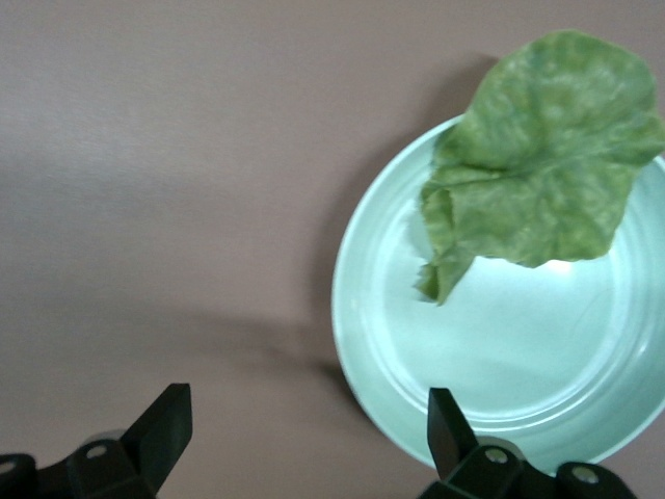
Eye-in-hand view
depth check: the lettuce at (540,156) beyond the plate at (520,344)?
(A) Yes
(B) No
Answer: (B) No
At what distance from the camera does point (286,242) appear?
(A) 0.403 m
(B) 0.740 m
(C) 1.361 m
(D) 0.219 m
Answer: (D) 0.219 m
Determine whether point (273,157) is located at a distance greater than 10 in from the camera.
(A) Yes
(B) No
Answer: (B) No
